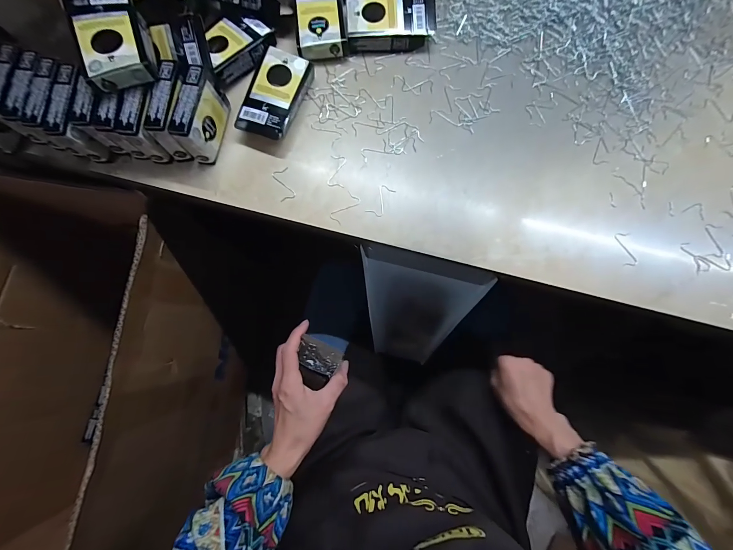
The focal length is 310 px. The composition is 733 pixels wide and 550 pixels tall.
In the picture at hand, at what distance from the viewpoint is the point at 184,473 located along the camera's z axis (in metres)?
0.534

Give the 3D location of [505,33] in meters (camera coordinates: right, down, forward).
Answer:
(0.163, -0.282, 0.367)

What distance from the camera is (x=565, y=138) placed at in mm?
347

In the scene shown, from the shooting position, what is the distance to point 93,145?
0.317 m

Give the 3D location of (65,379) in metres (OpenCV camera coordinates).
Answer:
(-0.659, 0.228, 0.686)

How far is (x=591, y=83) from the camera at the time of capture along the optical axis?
35.5cm

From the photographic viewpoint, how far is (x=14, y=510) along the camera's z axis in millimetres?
625

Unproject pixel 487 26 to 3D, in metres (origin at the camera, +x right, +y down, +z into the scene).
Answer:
(0.142, -0.291, 0.367)

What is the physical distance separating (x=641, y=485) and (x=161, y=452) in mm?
609

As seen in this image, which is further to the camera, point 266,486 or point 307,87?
point 307,87

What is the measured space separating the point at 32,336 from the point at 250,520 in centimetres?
62.3

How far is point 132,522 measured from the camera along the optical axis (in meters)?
0.414

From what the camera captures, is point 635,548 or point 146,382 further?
point 146,382

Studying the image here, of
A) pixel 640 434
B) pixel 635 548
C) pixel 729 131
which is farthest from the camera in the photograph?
pixel 640 434

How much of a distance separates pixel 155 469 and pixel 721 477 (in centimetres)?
90.3

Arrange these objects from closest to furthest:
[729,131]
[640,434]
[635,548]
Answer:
[635,548] → [729,131] → [640,434]

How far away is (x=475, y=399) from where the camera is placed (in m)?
0.484

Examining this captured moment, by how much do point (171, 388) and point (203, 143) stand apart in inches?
14.18

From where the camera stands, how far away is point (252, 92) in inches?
13.12

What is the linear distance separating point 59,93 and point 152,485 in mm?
496

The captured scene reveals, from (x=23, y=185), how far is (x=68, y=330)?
32.5cm

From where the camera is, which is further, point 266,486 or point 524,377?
point 524,377

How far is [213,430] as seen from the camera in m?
0.620
